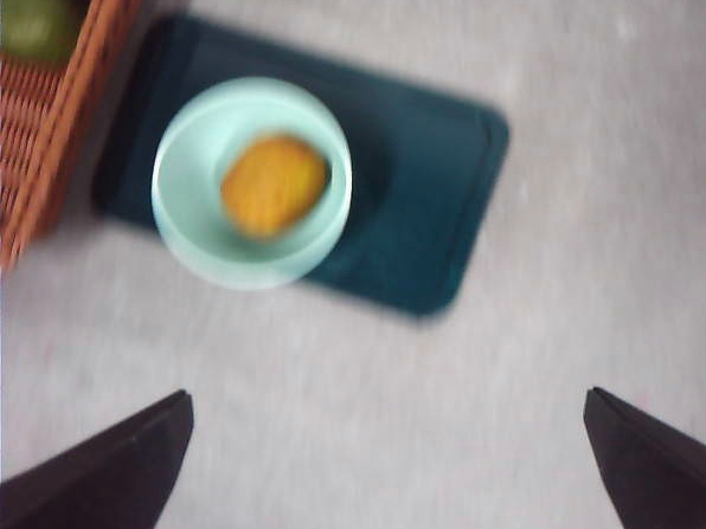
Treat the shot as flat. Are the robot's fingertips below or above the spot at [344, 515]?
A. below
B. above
B

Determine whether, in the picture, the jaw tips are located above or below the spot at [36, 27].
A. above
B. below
B

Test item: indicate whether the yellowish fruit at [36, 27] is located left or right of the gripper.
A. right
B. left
B

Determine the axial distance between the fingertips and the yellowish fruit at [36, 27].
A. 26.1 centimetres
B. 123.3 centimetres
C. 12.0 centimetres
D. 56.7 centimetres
A

